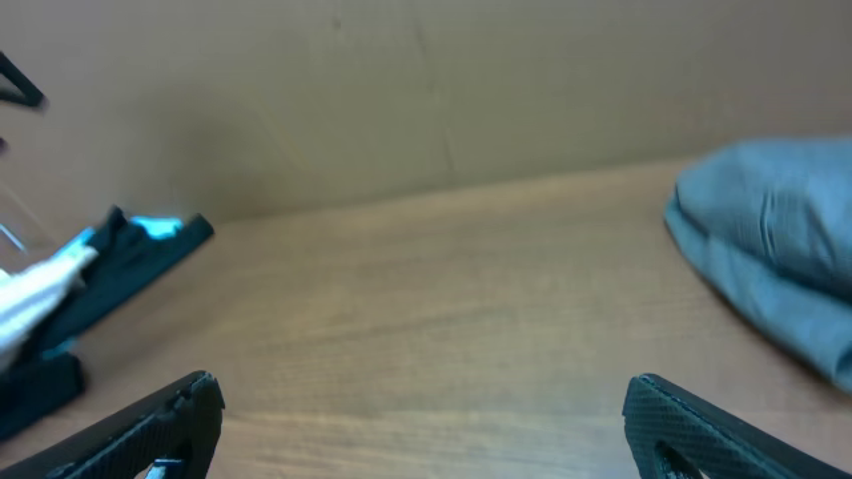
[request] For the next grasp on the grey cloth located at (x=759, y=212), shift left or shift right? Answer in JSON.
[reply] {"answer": "right"}
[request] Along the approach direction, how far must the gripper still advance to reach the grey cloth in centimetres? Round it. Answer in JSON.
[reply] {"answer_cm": 25}
